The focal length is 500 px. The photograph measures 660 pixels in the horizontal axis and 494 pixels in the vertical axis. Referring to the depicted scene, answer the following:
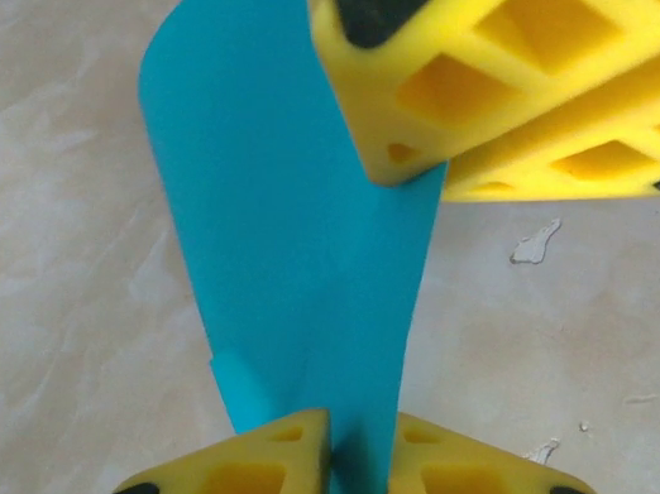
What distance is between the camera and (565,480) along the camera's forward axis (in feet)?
0.211

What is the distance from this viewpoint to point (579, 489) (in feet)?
0.204

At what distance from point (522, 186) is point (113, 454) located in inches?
4.41

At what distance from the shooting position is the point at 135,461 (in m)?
0.119

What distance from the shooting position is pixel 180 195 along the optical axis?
0.146 meters

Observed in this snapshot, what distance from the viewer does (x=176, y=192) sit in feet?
0.482

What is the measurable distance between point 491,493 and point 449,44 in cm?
6.0

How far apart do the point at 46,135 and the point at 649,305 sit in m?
0.189

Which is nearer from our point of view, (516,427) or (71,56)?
(516,427)

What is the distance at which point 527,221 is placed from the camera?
12.9 cm

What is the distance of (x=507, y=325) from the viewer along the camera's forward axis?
0.119 meters

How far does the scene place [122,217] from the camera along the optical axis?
151 millimetres

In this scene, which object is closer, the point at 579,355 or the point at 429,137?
the point at 429,137

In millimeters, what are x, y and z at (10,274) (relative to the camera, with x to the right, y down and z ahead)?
(-94, 8, 149)

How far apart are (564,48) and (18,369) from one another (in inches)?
5.83

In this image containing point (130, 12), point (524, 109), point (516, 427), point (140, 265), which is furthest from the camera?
point (130, 12)

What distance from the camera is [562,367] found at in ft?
0.369

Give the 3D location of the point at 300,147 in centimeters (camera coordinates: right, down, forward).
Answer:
(-0.7, -2.5, 12.5)

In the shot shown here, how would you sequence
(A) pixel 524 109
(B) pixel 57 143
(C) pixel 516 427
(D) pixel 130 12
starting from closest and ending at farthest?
(A) pixel 524 109
(C) pixel 516 427
(B) pixel 57 143
(D) pixel 130 12

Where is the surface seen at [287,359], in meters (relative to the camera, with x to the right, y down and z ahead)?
(-0.010, 0.027, 0.118)

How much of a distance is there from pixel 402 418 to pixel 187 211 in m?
0.088

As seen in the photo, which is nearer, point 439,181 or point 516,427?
point 439,181
